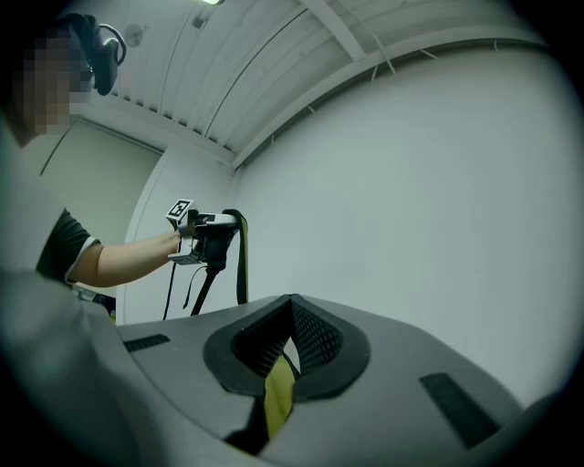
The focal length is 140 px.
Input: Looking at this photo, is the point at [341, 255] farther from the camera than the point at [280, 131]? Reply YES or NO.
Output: NO.
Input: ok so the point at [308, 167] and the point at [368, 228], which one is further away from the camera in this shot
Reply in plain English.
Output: The point at [308, 167], by depth.
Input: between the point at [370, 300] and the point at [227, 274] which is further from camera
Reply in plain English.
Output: It's the point at [227, 274].
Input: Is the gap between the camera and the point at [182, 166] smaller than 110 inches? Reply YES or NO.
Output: YES.
